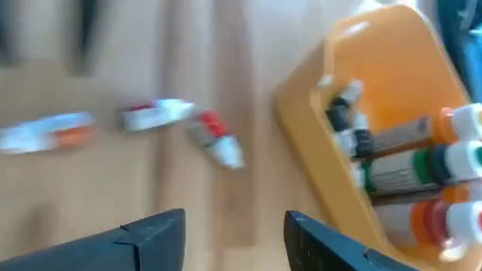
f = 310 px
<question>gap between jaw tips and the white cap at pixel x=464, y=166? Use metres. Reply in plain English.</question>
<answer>Around 0.196 m, I'd say.</answer>
